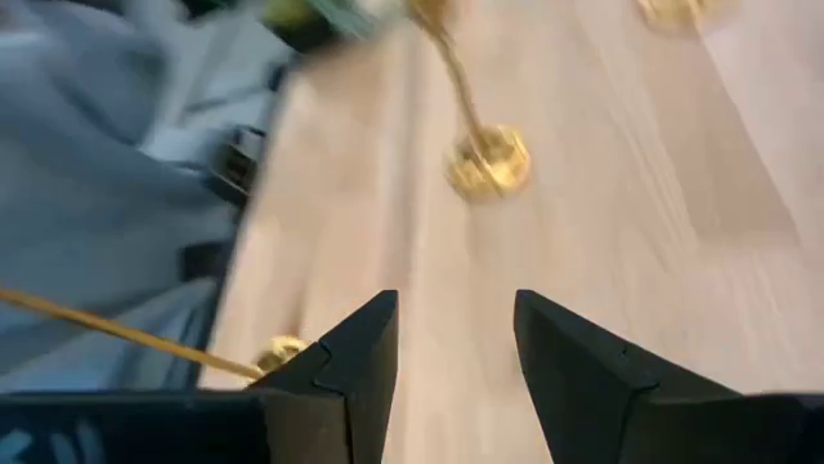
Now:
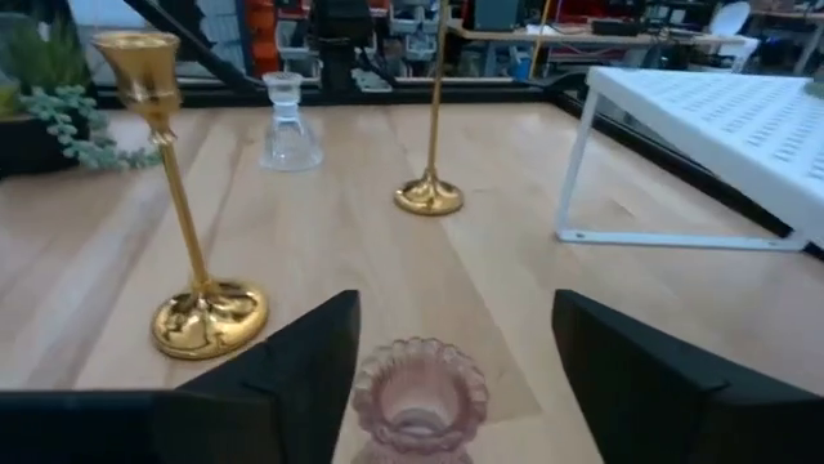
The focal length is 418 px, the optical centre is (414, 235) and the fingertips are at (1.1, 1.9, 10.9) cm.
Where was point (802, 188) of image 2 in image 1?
out of view
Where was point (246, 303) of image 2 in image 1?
[510, 152]
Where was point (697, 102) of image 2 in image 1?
out of view
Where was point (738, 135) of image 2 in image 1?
out of view
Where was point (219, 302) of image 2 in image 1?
[492, 153]
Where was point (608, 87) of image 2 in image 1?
out of view
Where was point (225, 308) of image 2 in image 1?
[497, 158]
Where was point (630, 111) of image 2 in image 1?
out of view
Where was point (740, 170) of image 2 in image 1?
out of view
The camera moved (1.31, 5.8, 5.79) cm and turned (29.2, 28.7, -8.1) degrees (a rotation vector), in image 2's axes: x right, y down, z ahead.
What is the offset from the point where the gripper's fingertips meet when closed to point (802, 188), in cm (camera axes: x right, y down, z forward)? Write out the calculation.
Match in image 1: out of view, so can't triangulate
Depth by eye ≈ 13.4 cm
Right of the camera ≈ 12.6 cm
Down from the camera ≈ -1.5 cm
Offset = (right, down, depth) - fingertips = (12.6, -1.5, 13.4) - (1.1, 1.9, 10.9) = (11.5, -3.4, 2.5) cm
If I closed now, would that point be between the fingertips? no
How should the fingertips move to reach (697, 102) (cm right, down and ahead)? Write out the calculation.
Match in image 1: out of view, so can't triangulate
Depth by eye ≈ 22.5 cm
Right of the camera ≈ 15.5 cm
Down from the camera ≈ -7.3 cm
Offset = (right, down, depth) - fingertips = (15.5, -7.3, 22.5) - (1.1, 1.9, 10.9) = (14.4, -9.2, 11.6) cm
If I closed now, would that point be between the fingertips? no
